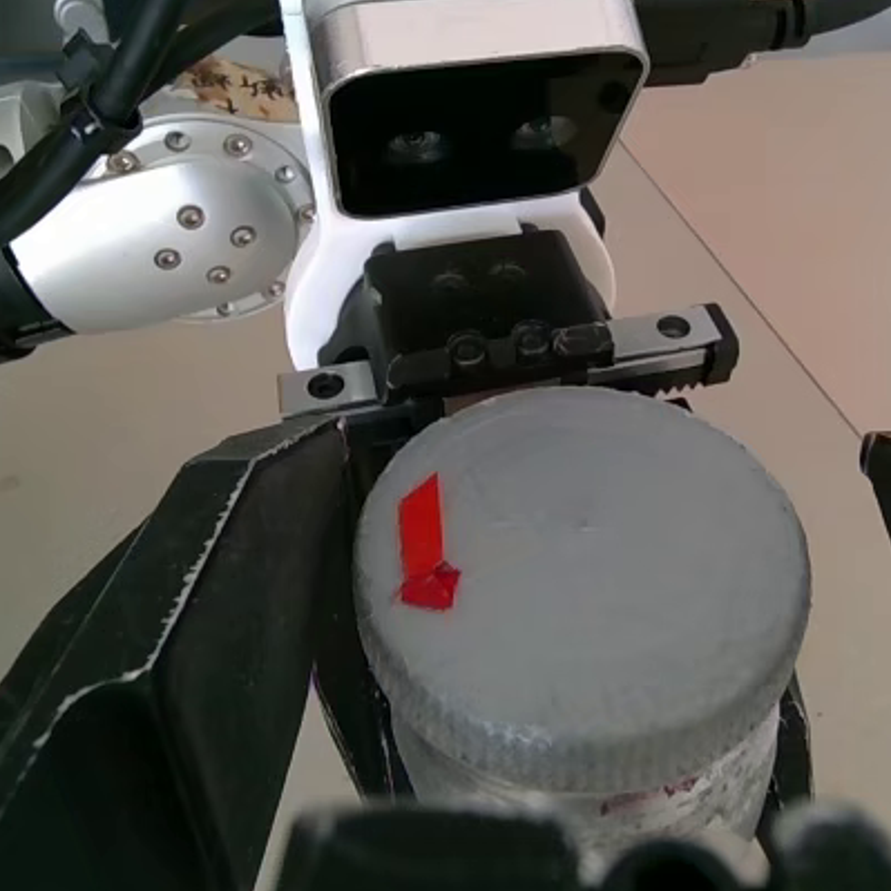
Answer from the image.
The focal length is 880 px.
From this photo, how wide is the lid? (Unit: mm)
About 44 mm.
